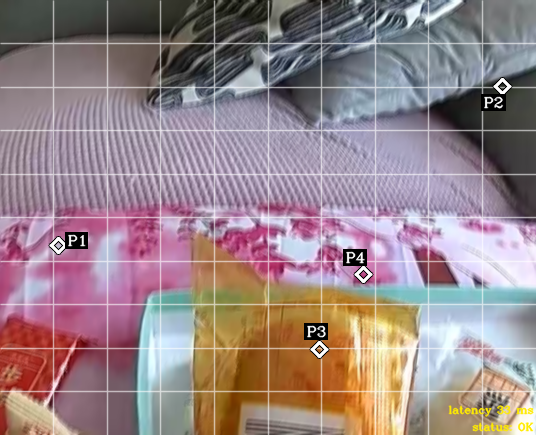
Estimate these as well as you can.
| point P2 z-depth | 56.6 cm |
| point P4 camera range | 33.8 cm |
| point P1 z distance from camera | 32.4 cm |
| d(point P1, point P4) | 21.4 cm |
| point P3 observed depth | 9.6 cm |
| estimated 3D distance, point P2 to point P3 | 58.4 cm |
